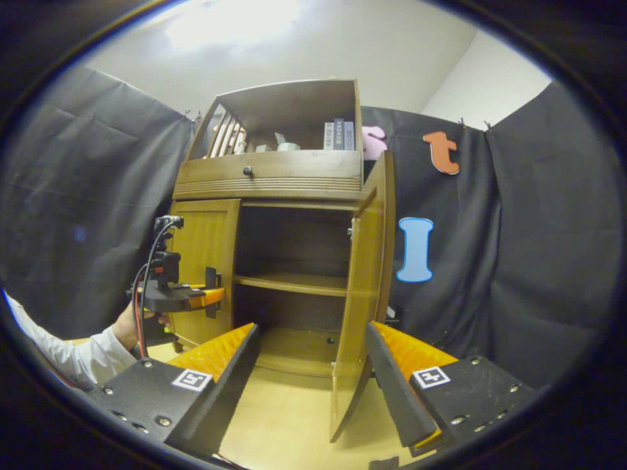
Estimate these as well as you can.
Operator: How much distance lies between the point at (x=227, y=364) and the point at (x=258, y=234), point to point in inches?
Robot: 30.1 inches
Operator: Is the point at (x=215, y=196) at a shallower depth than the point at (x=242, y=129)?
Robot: yes
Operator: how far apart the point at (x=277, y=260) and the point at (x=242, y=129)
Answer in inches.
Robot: 27.2 inches
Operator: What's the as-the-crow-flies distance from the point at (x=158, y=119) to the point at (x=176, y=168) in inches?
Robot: 11.8 inches
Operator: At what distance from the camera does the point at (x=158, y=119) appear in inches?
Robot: 22.8 inches
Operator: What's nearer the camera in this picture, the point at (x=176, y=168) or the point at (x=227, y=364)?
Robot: the point at (x=227, y=364)
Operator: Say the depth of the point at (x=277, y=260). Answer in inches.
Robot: 32.5 inches
